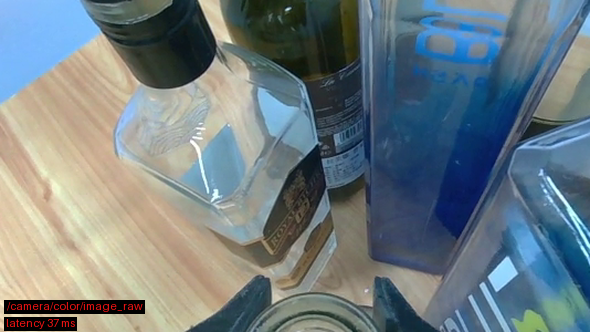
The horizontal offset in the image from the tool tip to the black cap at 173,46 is 44 millimetres to the left.
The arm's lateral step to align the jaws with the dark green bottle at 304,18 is 11 millimetres to the left.
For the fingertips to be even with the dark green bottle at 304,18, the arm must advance 126 millimetres.
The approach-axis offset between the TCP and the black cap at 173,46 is 47 millimetres.
